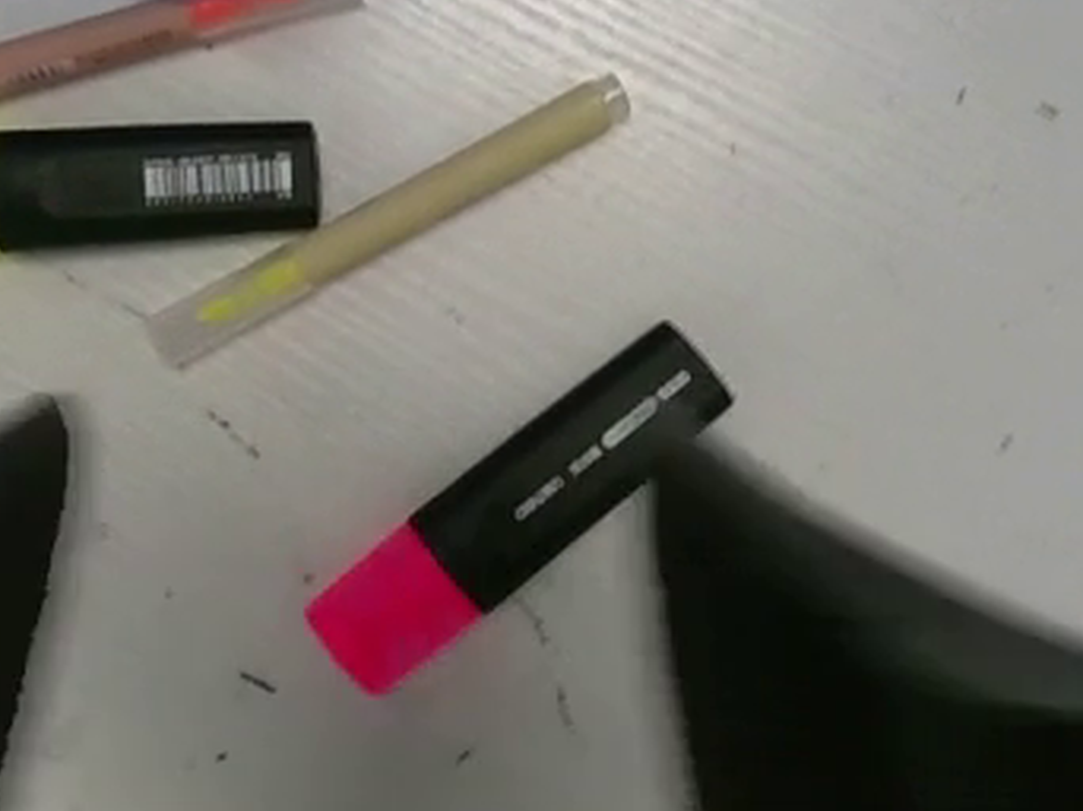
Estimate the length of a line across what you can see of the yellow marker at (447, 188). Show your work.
Real span: about 12.0 cm
Opposite edges: (160, 347), (623, 92)
Span in pixels = sqrt((623 - 160)^2 + (347 - 92)^2) = 529 px
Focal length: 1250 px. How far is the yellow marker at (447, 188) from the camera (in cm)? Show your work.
Depth = focal length * real span / span in pixels = 1250 * 12.0 / 529 = 28.4 cm
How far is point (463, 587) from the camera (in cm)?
27.0
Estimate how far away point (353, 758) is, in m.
0.29
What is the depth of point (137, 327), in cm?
28.9
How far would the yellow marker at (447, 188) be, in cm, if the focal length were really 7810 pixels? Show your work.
Depth = focal length * real span / span in pixels = 7810 * 12.0 / 529 = 177.2 cm
